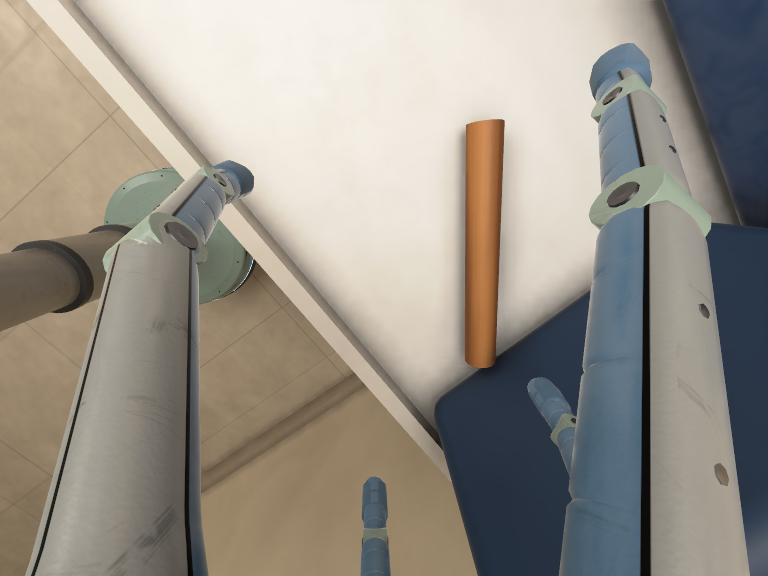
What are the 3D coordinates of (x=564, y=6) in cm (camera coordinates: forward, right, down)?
(29.5, 16.8, -26.3)

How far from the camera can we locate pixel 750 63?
0.843 feet

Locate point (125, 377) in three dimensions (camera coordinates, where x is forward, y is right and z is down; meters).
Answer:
(0.043, -0.035, 0.012)

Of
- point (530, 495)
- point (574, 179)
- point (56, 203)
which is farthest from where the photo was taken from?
point (56, 203)

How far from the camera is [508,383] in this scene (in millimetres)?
340

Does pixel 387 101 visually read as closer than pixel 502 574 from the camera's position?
No

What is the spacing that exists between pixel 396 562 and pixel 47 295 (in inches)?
33.52

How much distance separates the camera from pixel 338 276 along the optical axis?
36.5cm

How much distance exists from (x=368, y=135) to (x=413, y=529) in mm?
812

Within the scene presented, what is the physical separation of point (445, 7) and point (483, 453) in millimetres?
415

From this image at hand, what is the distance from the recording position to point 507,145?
330 millimetres

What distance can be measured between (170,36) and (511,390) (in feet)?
1.551

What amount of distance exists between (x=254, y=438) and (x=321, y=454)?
1.863 ft

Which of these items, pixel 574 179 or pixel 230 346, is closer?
pixel 574 179

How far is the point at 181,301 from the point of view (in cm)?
5.7

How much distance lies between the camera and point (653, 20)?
0.989 ft

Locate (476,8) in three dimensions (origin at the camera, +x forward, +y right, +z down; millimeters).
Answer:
(293, 86, -259)

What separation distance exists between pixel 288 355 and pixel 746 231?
141.4 cm

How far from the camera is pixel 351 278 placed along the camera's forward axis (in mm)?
366

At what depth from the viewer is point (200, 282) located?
3.389 ft

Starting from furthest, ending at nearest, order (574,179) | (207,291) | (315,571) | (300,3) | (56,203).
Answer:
(56,203) > (207,291) > (315,571) > (574,179) > (300,3)

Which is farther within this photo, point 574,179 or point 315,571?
point 315,571

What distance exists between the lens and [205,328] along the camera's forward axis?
4.495 ft
